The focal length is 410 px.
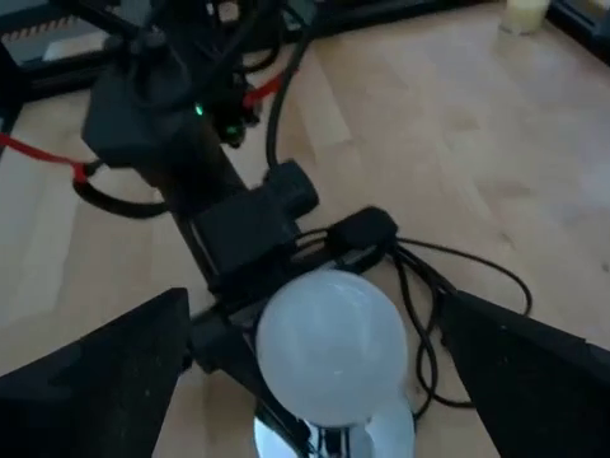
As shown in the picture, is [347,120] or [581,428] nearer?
[581,428]

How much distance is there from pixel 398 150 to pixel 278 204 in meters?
0.256

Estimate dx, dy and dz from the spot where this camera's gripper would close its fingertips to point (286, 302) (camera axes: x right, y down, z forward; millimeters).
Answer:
(-10, 10, 54)

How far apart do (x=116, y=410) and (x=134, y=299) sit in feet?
0.979

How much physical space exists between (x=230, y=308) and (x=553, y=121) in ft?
1.282

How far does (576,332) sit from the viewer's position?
0.291 meters

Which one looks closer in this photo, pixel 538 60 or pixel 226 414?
pixel 226 414

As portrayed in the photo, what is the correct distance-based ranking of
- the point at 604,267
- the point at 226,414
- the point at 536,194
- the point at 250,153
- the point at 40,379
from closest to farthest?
1. the point at 40,379
2. the point at 226,414
3. the point at 604,267
4. the point at 536,194
5. the point at 250,153

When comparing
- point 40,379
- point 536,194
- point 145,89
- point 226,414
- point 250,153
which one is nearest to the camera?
point 40,379

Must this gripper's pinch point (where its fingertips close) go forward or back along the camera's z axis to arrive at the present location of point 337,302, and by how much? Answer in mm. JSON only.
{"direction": "forward", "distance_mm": 53}

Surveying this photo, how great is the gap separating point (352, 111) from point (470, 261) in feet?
0.771

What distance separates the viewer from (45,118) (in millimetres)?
545

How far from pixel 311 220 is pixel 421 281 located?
10.9cm

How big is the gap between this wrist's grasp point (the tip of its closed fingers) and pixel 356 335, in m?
0.056

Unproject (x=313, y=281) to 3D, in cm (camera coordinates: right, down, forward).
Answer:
(0.3, 2.1, 16.7)

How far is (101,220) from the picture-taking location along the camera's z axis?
411 millimetres

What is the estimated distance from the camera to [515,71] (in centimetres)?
50.2

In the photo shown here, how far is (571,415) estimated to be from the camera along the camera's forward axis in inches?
2.71

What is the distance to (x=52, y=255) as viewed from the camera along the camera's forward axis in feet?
1.269

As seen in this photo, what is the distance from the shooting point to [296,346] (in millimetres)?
157

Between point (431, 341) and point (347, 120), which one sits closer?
point (431, 341)

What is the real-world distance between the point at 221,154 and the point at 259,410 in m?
0.163

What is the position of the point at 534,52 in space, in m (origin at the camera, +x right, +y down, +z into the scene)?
(0.279, -0.215, 0.523)

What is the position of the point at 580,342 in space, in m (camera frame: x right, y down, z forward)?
(0.049, 0.020, 0.077)

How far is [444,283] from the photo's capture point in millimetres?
318

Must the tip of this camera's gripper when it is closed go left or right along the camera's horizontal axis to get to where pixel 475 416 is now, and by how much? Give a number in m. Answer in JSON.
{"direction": "right", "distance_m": 0.102}

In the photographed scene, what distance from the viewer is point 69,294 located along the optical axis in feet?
1.158
